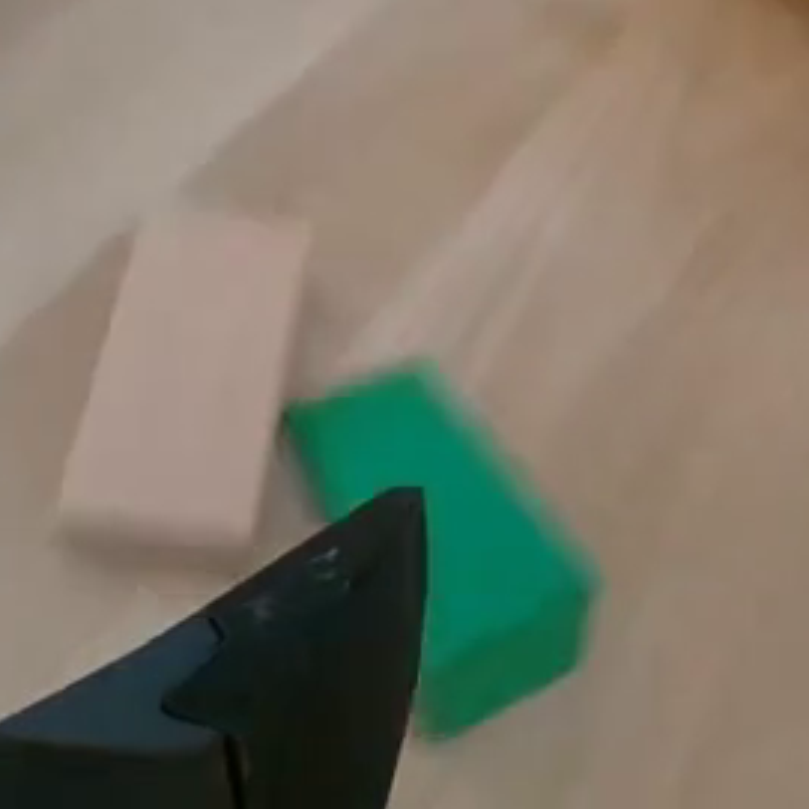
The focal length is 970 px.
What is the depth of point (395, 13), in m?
0.228
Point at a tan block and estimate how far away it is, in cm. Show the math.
Pixel: (165, 470)
Edges: (99, 362), (280, 399)
Span in pixels = √((280 - 99)² + (399 - 362)²) = 185 px
True span ≈ 2.9 cm
Distance from the camera = focal length · true span / span in pixels = 970 · 2.9 / 185 = 15.2 cm
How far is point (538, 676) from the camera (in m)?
0.160
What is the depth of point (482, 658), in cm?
14.6
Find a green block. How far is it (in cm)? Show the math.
Pixel: (383, 437)
Edges: (384, 375), (526, 694)
Span in pixels = √((526 - 384)² + (694 - 375)²) = 349 px
True span ≈ 6.1 cm
Distance from the camera = focal length · true span / span in pixels = 970 · 6.1 / 349 = 17.0 cm
